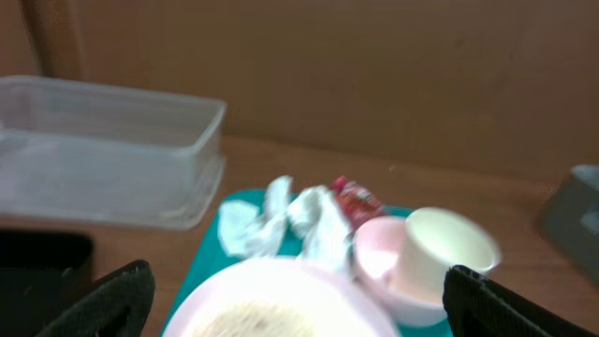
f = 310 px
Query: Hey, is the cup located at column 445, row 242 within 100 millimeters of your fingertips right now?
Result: No.
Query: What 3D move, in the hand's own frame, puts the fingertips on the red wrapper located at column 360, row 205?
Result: 76 millimeters to the right, 137 millimeters down, 255 millimeters forward.
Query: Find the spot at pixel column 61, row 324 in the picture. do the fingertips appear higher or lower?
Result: Higher.
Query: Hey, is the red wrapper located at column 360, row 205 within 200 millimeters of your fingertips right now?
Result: No.
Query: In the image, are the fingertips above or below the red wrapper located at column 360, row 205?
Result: Below.
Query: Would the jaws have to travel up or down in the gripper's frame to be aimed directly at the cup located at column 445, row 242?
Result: Down.
